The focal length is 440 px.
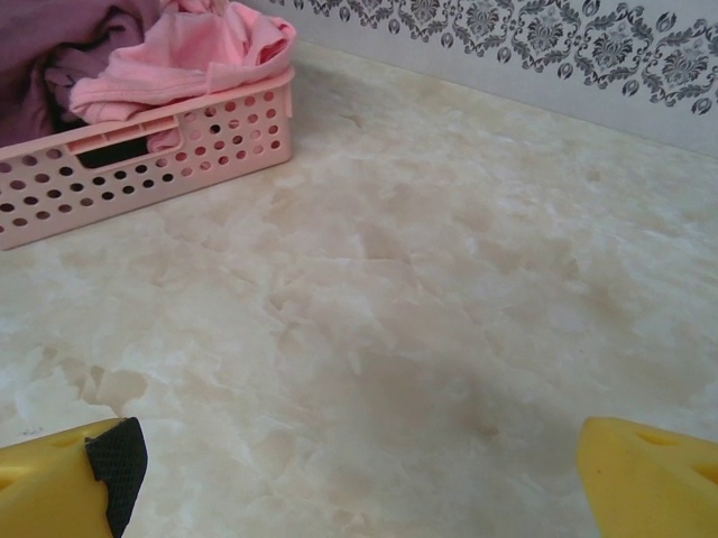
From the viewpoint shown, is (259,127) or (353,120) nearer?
(259,127)

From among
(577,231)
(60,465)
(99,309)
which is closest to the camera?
(60,465)

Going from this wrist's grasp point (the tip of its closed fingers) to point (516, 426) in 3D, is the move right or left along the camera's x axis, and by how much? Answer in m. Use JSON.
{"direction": "right", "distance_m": 0.089}

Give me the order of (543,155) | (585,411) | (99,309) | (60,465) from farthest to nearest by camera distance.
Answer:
1. (543,155)
2. (99,309)
3. (585,411)
4. (60,465)

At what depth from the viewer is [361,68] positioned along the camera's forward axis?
1.599 ft

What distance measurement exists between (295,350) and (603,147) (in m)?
0.34

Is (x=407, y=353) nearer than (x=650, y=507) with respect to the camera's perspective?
No

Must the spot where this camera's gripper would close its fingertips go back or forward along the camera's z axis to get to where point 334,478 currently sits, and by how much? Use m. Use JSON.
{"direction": "forward", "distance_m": 0.139}

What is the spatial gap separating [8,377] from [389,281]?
245mm

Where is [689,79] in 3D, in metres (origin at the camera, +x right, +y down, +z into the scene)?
(0.281, -0.166, 0.372)

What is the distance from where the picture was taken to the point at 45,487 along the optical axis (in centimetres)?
6.6

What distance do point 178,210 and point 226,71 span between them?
0.12 metres

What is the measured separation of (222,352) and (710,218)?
1.288 feet

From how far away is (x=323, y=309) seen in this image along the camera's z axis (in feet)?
0.97

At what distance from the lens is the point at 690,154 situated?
406mm

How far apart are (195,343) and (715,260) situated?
379 mm

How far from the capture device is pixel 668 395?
0.26 meters

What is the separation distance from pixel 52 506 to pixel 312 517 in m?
0.18

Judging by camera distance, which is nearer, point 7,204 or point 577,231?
point 7,204

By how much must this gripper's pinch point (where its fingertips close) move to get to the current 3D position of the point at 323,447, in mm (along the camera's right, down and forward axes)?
(-20, 60, 149)

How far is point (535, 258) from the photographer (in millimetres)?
327

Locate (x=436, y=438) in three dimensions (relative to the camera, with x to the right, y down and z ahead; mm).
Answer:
(43, 92, 246)

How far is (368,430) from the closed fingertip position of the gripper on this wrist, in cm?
16.4

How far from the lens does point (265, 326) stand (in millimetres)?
288

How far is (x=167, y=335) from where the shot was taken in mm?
283

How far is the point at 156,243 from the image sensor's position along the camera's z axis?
329mm

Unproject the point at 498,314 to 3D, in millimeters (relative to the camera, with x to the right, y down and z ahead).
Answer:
(94, 27, 297)
